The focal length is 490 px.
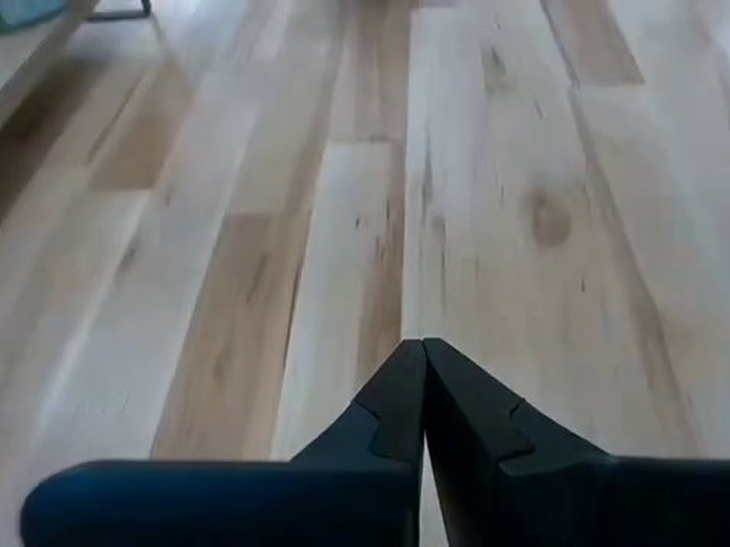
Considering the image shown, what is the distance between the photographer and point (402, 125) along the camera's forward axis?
268mm

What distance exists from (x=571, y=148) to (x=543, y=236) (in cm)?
6.1

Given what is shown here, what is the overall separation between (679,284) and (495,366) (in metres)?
0.083

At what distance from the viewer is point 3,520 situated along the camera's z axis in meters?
0.167

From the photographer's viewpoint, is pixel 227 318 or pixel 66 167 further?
pixel 66 167

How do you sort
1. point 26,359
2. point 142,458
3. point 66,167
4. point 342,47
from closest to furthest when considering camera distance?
point 142,458 < point 26,359 < point 66,167 < point 342,47

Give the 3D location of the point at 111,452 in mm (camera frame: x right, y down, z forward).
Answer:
(-90, 64, 177)

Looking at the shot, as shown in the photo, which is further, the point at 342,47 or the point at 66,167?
the point at 342,47

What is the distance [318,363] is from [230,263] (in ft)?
0.221

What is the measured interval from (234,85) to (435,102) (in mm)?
127

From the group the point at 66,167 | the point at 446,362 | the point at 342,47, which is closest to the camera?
the point at 446,362

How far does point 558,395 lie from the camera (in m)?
0.170

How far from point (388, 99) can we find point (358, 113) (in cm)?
2.0

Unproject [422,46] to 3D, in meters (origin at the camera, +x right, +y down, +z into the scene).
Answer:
(0.037, -0.145, 0.313)

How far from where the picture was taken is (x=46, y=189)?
0.881 feet

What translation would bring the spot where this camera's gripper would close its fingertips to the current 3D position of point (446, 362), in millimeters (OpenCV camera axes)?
(1, -4, -18)

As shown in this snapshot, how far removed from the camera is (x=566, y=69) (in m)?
0.283

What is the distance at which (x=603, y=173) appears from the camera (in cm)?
23.0

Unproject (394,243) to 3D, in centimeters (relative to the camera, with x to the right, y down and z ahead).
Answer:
(1.3, -1.3, 21.9)

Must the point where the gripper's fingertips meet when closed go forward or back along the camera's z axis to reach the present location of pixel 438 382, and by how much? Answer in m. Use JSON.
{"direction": "back", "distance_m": 0.026}

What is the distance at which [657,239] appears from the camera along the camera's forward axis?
20.4 cm

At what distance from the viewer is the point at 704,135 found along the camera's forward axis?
238mm

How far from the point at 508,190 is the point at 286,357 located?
5.03 inches

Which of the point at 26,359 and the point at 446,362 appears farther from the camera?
the point at 26,359

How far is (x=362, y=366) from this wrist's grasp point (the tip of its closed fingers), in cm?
7.9

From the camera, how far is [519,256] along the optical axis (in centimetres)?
20.7

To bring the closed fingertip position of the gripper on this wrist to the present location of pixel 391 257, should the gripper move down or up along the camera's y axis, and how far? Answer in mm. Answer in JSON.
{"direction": "up", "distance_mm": 27}
